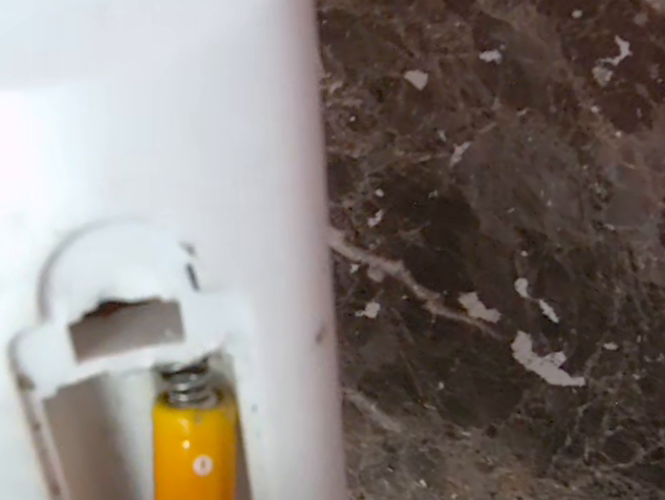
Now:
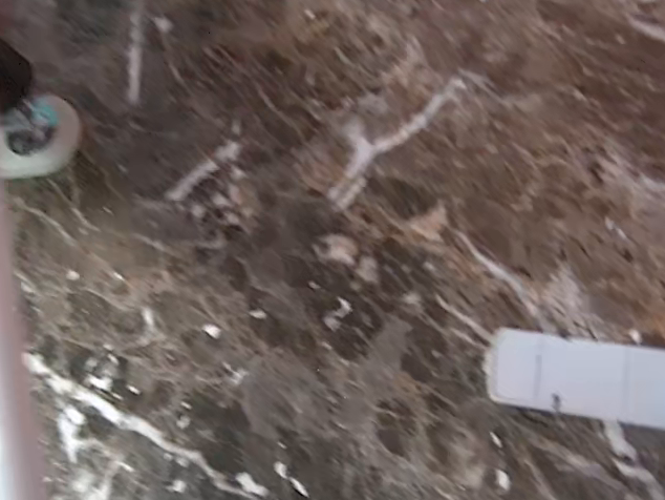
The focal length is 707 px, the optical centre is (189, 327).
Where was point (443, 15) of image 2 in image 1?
out of view
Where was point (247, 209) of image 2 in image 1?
out of view
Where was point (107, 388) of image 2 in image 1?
hidden
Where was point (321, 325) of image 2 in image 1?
[586, 77]
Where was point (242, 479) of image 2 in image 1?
[467, 300]
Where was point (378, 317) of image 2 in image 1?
out of view
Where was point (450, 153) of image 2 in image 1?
out of view
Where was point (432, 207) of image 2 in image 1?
out of view
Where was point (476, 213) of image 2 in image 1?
out of view
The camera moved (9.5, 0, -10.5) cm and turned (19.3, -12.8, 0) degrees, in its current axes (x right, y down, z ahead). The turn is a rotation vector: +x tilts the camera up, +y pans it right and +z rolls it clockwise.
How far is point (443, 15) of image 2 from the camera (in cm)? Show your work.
In image 1: out of view, so can't triangulate
Depth ≈ 30.0 cm
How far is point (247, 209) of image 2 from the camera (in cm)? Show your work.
In image 1: out of view, so can't triangulate
Depth ≈ 30.0 cm
